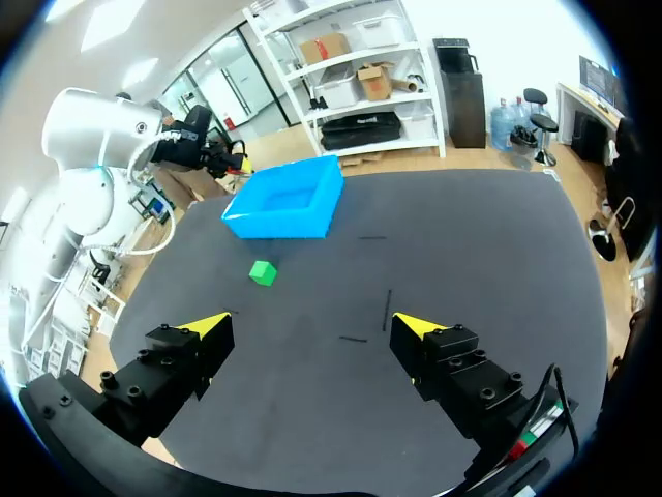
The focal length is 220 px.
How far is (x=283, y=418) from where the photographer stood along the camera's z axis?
205 mm

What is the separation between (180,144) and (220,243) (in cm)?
30.5

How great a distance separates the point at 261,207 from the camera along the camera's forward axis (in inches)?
20.75

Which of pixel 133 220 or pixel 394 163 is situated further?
pixel 133 220

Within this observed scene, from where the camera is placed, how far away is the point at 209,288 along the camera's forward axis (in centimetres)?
41.8

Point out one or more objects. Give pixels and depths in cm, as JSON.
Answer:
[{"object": "blue box", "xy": [284, 198], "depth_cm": 51.9}, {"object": "green cube", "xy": [264, 271], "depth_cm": 34.8}]

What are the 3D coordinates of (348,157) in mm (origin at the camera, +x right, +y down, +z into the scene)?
(264, -764, 1896)

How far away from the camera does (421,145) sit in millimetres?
1508

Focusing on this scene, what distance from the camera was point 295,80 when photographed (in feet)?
8.60

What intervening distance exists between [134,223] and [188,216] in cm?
349.0

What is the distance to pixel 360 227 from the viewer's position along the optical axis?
37.2cm

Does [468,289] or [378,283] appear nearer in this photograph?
[468,289]

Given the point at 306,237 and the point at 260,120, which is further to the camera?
the point at 260,120

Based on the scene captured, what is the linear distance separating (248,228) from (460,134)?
1859mm

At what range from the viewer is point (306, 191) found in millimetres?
502

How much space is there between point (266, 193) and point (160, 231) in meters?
3.03

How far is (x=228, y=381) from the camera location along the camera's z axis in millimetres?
263

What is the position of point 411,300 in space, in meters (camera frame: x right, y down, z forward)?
(0.117, 0.076, 0.255)
